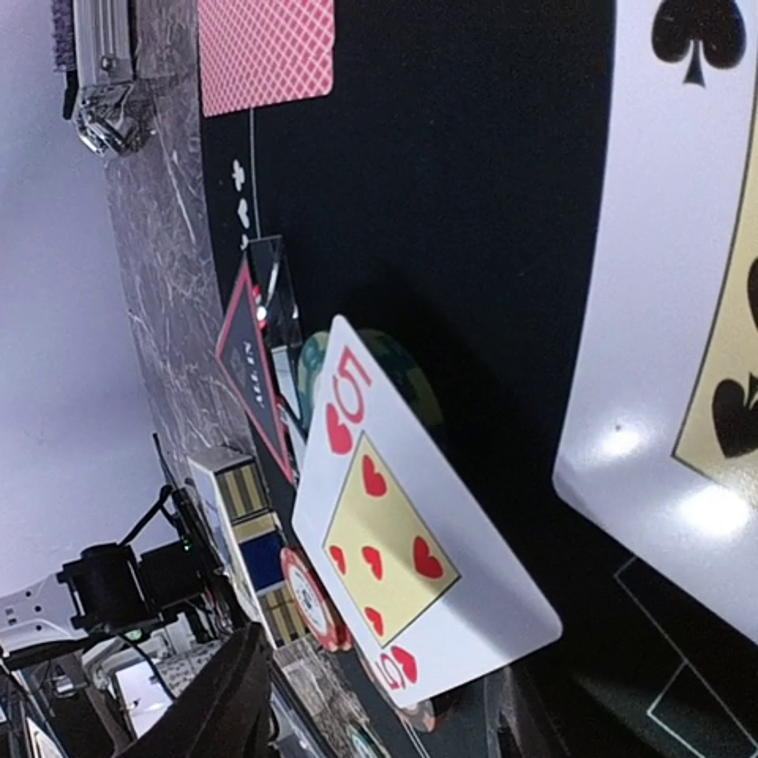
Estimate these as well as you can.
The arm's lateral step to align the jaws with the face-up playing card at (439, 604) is 0.01 meters right.
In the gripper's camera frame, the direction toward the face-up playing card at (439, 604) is up.
